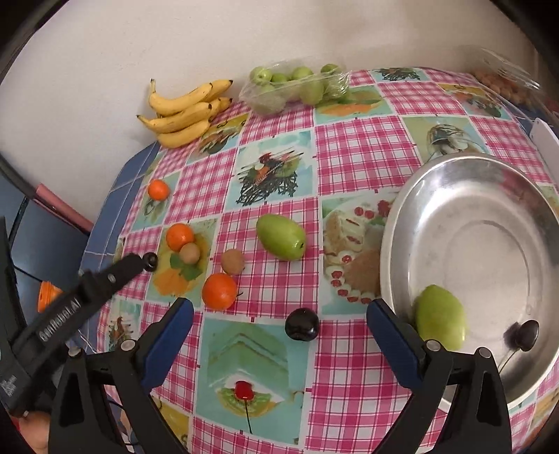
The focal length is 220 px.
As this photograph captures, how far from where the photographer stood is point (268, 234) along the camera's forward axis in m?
0.187

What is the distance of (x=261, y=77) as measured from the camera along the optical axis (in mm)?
311

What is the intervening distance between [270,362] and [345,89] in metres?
0.369

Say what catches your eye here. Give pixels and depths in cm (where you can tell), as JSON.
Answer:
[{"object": "clear plastic box", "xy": [507, 80]}, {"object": "dark plum", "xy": [528, 335]}, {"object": "steel plate", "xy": [489, 227]}, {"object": "green mango", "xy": [440, 321], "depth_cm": 10.4}]

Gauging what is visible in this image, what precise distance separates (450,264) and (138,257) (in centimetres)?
25.8

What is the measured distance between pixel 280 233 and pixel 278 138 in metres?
0.177

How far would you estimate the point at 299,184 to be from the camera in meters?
0.238

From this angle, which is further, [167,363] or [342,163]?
[342,163]

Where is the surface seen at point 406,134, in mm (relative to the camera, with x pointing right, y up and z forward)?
(161, 132, 209)

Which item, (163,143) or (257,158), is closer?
(257,158)

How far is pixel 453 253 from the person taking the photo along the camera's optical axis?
142 millimetres

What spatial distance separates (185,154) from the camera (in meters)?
0.389

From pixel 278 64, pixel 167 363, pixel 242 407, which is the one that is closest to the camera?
pixel 167 363

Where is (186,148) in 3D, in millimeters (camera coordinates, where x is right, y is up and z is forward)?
(-201, 200, 407)

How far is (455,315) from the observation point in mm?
100

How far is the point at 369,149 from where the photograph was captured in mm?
221

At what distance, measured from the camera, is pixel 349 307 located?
0.164m

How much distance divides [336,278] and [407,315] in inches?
2.73
